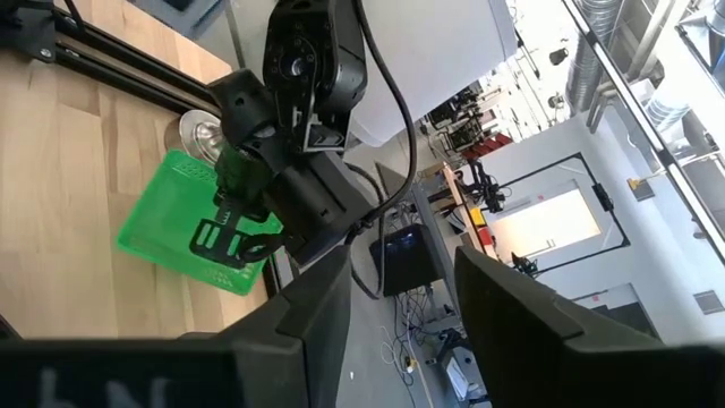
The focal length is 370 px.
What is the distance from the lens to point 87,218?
403mm

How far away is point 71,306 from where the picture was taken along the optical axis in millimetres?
355

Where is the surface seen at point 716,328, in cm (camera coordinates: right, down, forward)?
(349.0, 121.5, 357.4)

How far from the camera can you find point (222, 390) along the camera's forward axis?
36 millimetres

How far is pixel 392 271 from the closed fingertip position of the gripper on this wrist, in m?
3.101

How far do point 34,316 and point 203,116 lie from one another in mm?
355

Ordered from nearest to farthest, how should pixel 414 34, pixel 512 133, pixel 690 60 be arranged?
1. pixel 414 34
2. pixel 690 60
3. pixel 512 133

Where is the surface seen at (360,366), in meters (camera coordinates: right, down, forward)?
(-0.002, 1.053, 2.373)

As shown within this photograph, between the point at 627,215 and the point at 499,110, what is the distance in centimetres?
194.7

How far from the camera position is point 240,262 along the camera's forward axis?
14.21 inches

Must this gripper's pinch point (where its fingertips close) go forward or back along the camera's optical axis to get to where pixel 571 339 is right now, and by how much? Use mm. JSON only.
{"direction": "back", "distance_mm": 52}

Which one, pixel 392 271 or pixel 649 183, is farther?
pixel 649 183

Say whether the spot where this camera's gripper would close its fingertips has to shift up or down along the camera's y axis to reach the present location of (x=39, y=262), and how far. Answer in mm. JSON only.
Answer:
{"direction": "down", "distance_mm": 37}

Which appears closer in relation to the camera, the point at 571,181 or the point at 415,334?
the point at 415,334

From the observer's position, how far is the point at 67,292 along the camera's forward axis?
356mm

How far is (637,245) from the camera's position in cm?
393.0

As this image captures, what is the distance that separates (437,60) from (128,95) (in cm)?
43.4

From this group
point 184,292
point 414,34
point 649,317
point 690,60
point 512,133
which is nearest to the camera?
point 414,34

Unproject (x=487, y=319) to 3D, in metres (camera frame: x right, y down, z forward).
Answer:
(0.029, 0.026, 0.083)

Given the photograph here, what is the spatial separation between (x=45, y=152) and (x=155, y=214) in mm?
138

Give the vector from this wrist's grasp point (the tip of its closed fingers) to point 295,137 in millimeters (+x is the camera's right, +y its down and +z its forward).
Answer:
(-63, -71, 181)

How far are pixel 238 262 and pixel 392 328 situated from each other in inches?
110.96

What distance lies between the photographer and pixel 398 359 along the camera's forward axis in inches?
111.51

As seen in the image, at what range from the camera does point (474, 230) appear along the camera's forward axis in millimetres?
3127

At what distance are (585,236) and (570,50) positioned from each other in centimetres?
230.8

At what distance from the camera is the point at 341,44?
0.276 meters

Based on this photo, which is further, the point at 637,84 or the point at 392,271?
the point at 637,84
